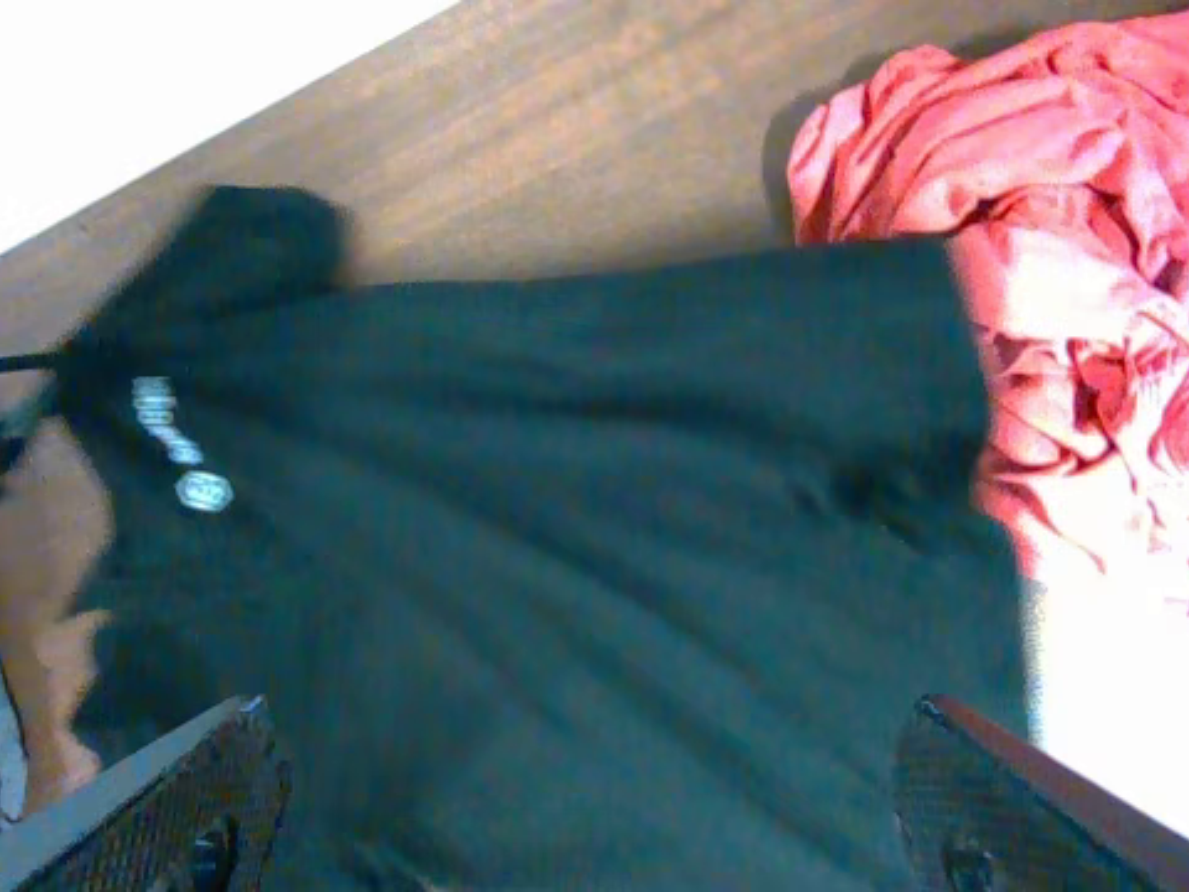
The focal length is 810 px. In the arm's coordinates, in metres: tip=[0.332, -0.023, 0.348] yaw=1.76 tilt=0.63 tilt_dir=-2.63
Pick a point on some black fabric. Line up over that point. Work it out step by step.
Black fabric: at (595, 571)
Where the gripper would land: (733, 619)
Error right in the image ≈ -0.069 m
Error up in the image ≈ 0.023 m
Image right, in the arm's axes = (cos(yaw), sin(yaw)) = (cos(1.76), sin(1.76)) = (-0.188, 0.982)
Image up, in the arm's axes = (-sin(yaw), cos(yaw)) = (-0.982, -0.188)
Move = error right * image right + error up * image up = -0.069 * (-0.188, 0.982) + 0.023 * (-0.982, -0.188) = (-0.010, -0.072) m
Goal = tip + move = (0.332, -0.023) + (-0.010, -0.072) = (0.322, -0.095) m
Length of the move = sqrt((-0.010)^2 + (-0.072)^2) = 0.073 m
Lined up before moving (within 0.02 m)? 0.073 >= 0.02, so no
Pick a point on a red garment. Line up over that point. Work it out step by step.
Red garment: at (1145, 157)
Where the gripper would land: (733, 619)
Error right in the image ≈ 0.202 m
Error up in the image ≈ 0.221 m
Image right, in the arm's axes = (cos(yaw), sin(yaw)) = (cos(1.76), sin(1.76)) = (-0.188, 0.982)
Image up, in the arm's axes = (-sin(yaw), cos(yaw)) = (-0.982, -0.188)
Move = error right * image right + error up * image up = 0.202 * (-0.188, 0.982) + 0.221 * (-0.982, -0.188) = (-0.255, 0.157) m
Goal = tip + move = (0.332, -0.023) + (-0.255, 0.157) = (0.077, 0.134) m
Length of the move = sqrt((-0.255)^2 + 0.157^2) = 0.299 m
Lined up before moving (within 0.02 m)? 0.299 >= 0.02, so no
